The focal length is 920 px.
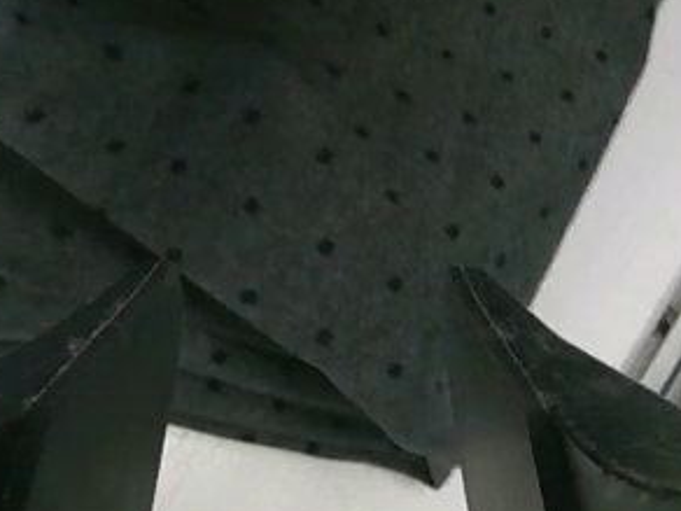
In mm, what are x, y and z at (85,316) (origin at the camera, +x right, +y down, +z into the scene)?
(-33, 8, 120)

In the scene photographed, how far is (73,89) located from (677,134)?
0.740 feet

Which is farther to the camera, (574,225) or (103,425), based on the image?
(574,225)

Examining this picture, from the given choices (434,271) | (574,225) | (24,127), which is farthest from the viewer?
(574,225)

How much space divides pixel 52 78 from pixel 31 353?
107 millimetres

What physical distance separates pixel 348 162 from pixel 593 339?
0.458ft

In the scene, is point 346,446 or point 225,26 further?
point 346,446

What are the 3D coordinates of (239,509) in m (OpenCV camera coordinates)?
(-0.032, 0.078, 0.290)

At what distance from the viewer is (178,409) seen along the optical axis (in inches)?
10.58

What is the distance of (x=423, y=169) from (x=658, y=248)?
0.130 meters

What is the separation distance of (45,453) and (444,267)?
172 millimetres

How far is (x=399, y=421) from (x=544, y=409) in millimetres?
170

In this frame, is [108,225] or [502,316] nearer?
[502,316]

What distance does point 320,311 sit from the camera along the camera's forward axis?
0.777ft

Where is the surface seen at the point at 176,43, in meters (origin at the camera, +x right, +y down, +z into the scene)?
(-0.040, -0.051, 0.216)

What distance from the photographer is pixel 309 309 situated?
0.773ft

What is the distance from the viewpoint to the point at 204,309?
25.3 centimetres

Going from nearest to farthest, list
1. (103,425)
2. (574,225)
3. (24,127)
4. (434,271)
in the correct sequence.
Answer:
(103,425) < (24,127) < (434,271) < (574,225)

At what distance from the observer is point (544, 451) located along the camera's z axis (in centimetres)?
7.9

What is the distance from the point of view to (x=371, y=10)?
25.9 cm

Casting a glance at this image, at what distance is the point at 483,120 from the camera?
26.5cm

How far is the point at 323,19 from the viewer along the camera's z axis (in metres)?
0.253

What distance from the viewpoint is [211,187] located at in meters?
0.227
